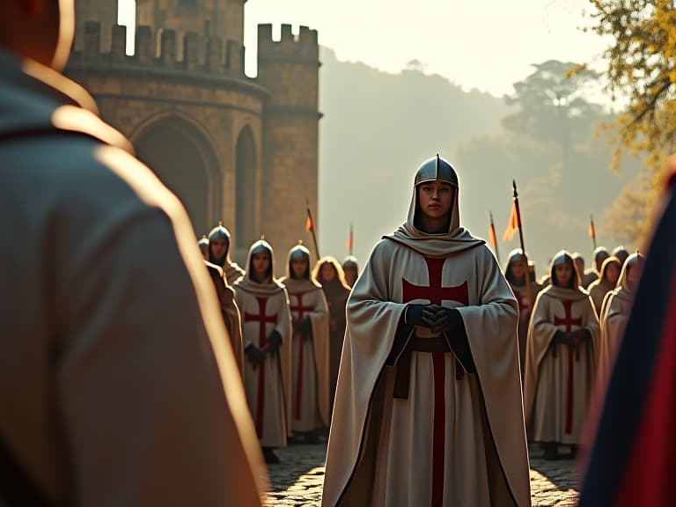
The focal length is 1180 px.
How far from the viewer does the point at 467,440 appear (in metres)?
6.51

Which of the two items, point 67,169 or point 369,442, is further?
point 369,442

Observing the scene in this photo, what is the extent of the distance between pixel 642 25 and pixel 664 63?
75 centimetres

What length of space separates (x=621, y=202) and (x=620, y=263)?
51905 mm

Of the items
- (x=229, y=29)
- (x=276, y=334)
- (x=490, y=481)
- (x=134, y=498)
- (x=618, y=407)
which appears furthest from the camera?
(x=229, y=29)

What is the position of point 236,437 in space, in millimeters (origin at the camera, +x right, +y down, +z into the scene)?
(-146, 266, 1707)

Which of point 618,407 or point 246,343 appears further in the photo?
point 246,343

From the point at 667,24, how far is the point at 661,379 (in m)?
16.0

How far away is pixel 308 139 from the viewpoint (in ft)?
129

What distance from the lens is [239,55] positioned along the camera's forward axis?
38009 millimetres

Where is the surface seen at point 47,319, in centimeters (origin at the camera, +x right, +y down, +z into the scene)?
(-39, 9, 158)

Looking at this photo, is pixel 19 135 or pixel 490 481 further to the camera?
pixel 490 481

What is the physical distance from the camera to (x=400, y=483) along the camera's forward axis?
652cm

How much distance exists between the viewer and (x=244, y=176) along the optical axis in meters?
38.3

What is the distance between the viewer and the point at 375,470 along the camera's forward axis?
263 inches

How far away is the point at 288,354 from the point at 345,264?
5.57 metres

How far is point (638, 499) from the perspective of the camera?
1913 mm

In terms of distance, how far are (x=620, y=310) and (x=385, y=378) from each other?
7.58m

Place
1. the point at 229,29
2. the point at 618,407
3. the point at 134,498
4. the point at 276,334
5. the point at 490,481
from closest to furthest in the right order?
1. the point at 134,498
2. the point at 618,407
3. the point at 490,481
4. the point at 276,334
5. the point at 229,29

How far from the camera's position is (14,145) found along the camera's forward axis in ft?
5.39

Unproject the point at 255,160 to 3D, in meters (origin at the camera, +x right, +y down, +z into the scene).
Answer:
(-2.66, -3.00, 38.24)

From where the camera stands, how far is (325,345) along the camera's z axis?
50.7 feet

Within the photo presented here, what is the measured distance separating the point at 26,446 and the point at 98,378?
148 millimetres
